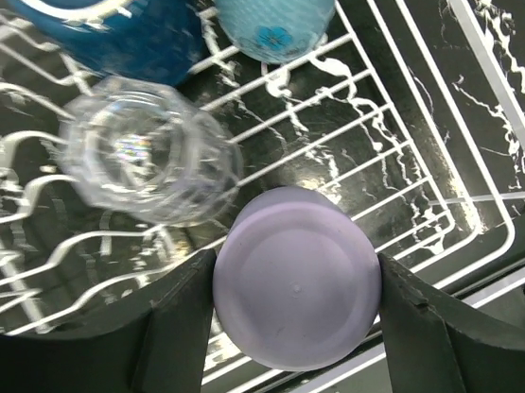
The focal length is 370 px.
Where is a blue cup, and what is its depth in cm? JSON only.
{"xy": [274, 23], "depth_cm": 21.3}
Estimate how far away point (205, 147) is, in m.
0.18
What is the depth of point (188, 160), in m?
0.18
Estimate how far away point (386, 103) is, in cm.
29.1
